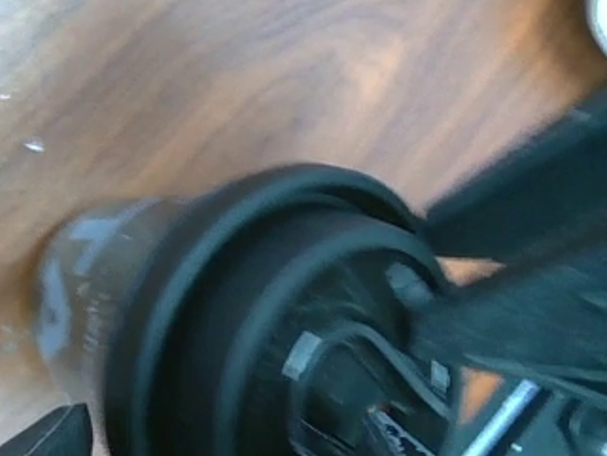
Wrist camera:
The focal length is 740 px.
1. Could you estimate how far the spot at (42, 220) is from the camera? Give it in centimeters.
21.5 cm
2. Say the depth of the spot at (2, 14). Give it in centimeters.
20.4 cm
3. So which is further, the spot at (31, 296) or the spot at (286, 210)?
the spot at (31, 296)
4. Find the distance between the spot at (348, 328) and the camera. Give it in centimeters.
14.3 cm
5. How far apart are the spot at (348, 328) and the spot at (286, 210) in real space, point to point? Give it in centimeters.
2.6 cm
